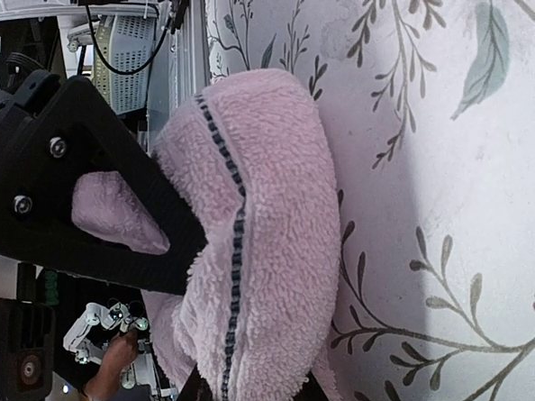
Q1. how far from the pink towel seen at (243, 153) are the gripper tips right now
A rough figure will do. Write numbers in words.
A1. three inches

